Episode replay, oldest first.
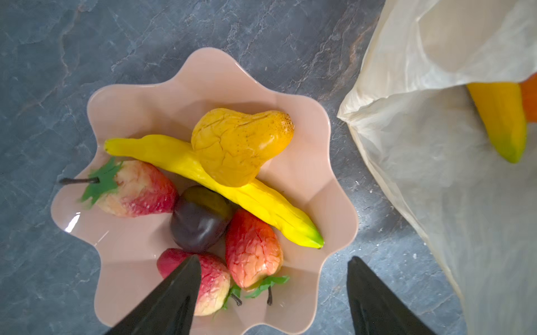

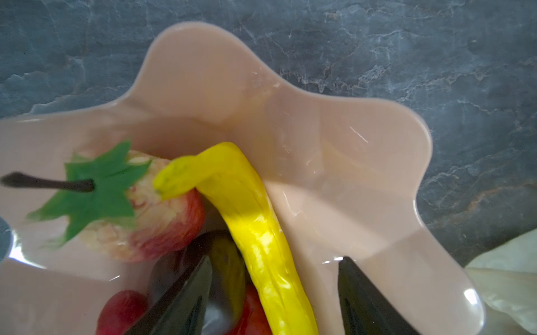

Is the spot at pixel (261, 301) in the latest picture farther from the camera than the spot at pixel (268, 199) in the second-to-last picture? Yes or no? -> no
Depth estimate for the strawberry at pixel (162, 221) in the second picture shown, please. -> ~0.082 m
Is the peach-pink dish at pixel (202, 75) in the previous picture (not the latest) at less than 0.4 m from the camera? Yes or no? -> yes
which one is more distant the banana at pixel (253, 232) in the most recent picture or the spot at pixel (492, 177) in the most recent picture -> the spot at pixel (492, 177) in the most recent picture
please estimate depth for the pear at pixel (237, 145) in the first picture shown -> ~0.142 m
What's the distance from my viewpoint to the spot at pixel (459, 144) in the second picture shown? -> ~0.154 m
